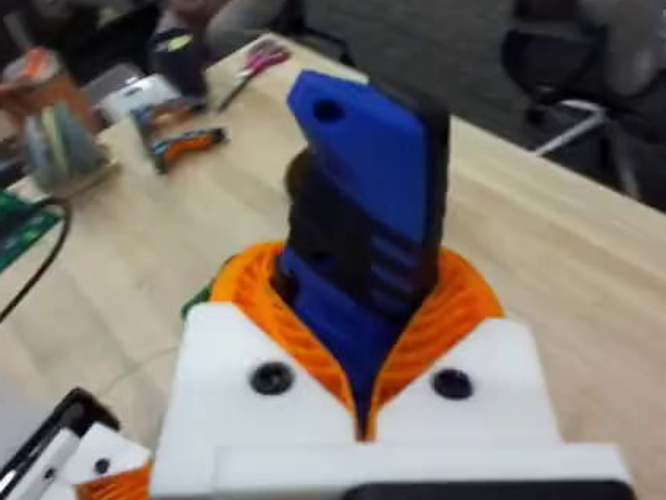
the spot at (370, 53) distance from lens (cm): 264.5
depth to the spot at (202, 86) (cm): 100.0
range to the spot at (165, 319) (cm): 70.6
